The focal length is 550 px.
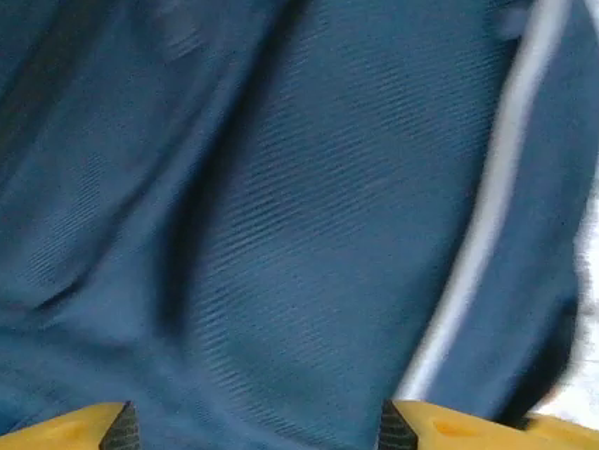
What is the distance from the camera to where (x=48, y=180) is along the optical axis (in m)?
0.131

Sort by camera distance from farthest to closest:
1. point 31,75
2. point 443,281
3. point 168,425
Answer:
1. point 443,281
2. point 168,425
3. point 31,75

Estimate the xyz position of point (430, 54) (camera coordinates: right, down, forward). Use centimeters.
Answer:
(4.9, -6.4, 21.0)

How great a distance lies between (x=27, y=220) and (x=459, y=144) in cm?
16.2

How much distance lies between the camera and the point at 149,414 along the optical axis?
16.4cm

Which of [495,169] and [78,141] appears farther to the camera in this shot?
[495,169]

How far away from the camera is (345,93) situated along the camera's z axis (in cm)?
18.3

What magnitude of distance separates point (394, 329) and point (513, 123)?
0.104 m

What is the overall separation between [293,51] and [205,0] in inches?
1.21

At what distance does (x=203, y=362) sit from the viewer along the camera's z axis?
0.156m

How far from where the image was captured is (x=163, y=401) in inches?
6.43

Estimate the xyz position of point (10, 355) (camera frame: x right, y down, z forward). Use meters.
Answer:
(-0.076, 0.034, 0.137)

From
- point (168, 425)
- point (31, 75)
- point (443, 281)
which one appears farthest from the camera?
point (443, 281)

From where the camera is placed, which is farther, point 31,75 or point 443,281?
point 443,281

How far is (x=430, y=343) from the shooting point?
8.32 inches

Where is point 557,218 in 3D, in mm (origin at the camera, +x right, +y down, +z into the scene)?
(119, -3, 265)

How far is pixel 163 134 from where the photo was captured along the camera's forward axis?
148 mm

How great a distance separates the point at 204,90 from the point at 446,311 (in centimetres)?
12.6

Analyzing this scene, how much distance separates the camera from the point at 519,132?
239 mm

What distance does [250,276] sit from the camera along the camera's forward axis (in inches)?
6.37

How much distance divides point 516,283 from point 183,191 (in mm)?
162

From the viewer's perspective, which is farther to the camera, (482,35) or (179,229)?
(482,35)
